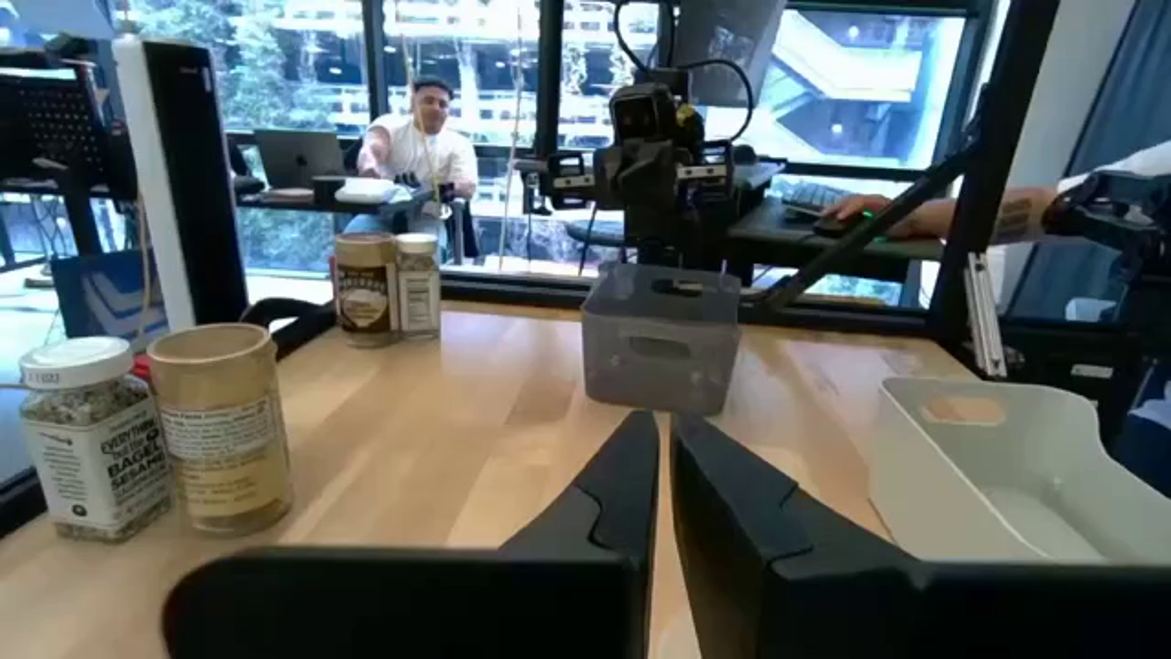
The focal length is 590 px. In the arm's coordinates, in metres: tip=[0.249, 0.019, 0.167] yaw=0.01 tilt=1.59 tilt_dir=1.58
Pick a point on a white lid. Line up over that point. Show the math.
White lid: pixel (79, 363)
Going straight down, the gripper lands: below the picture
Offset right in the picture ≈ -0.269 m
Offset up in the picture ≈ 0.180 m
Picture right, in the arm's axes = (cos(yaw), sin(yaw)) = (cos(0.01), sin(0.01)) = (1.000, 0.010)
Picture up, in the arm's axes = (-sin(yaw), cos(yaw)) = (-0.010, 1.000)
Move = offset right * picture right + offset up * picture up = -0.269 * (1.000, 0.010) + 0.180 * (-0.010, 1.000) = (-0.271, 0.177) m
Goal = tip + move = (0.249, 0.019) + (-0.271, 0.177) = (-0.022, 0.196) m
Length of the move = sqrt((-0.271)^2 + 0.177^2) = 0.324 m
Lined up to begin with (within 0.02 m)? 0.324 >= 0.02, so no
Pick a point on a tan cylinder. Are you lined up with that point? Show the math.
Tan cylinder: pixel (213, 363)
Going straight down, the gripper lands: below the picture
Offset right in the picture ≈ -0.203 m
Offset up in the picture ≈ 0.183 m
Picture right, in the arm's axes = (cos(yaw), sin(yaw)) = (cos(0.01), sin(0.01)) = (1.000, 0.010)
Picture up, in the arm's axes = (-sin(yaw), cos(yaw)) = (-0.010, 1.000)
Move = offset right * picture right + offset up * picture up = -0.203 * (1.000, 0.010) + 0.183 * (-0.010, 1.000) = (-0.205, 0.181) m
Goal = tip + move = (0.249, 0.019) + (-0.205, 0.181) = (0.044, 0.200) m
Length of the move = sqrt((-0.205)^2 + 0.181^2) = 0.273 m
Lined up (within 0.02 m)? 0.273 >= 0.02, so no
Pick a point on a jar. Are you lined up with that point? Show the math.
Jar: pixel (86, 409)
Going straight down, the gripper lands: below the picture
Offset right in the picture ≈ -0.270 m
Offset up in the picture ≈ 0.178 m
Picture right, in the arm's axes = (cos(yaw), sin(yaw)) = (cos(0.01), sin(0.01)) = (1.000, 0.010)
Picture up, in the arm's axes = (-sin(yaw), cos(yaw)) = (-0.010, 1.000)
Move = offset right * picture right + offset up * picture up = -0.270 * (1.000, 0.010) + 0.178 * (-0.010, 1.000) = (-0.272, 0.175) m
Goal = tip + move = (0.249, 0.019) + (-0.272, 0.175) = (-0.023, 0.194) m
Length of the move = sqrt((-0.272)^2 + 0.175^2) = 0.323 m
Lined up (within 0.02 m)? 0.323 >= 0.02, so no
